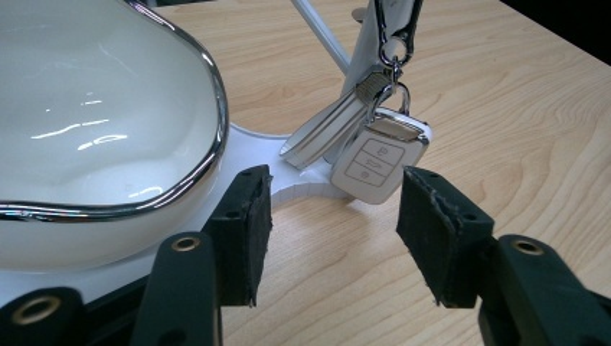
The white car key fob at (375, 159) lies at roughly 174 mm from the camera.
Measured from the camera, the spot at pixel (157, 313) is 51 mm away.
Seen from the camera, the silver key at (327, 129) lies at a depth of 183 mm.
The actual distance between the silver key at (327, 129) and the white car key fob at (375, 159) is close to 33 mm.
Of the spot at pixel (311, 319) and the spot at pixel (543, 183), the one in front from the camera's view is the spot at pixel (311, 319).
